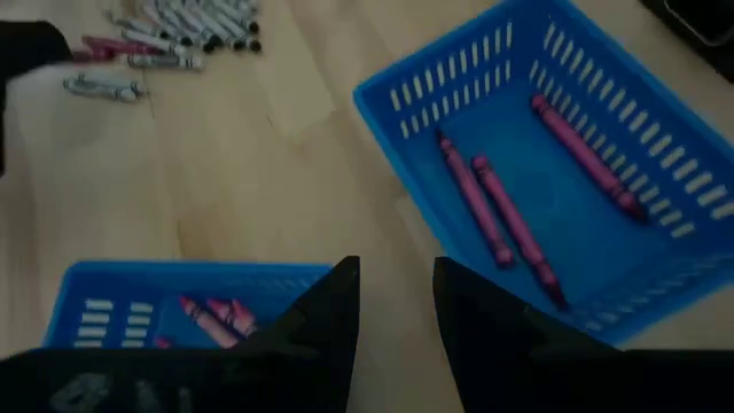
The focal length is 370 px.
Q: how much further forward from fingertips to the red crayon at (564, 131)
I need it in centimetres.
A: 11.1
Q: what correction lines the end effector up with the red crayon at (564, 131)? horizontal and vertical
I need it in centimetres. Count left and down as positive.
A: -9.8, -2.6
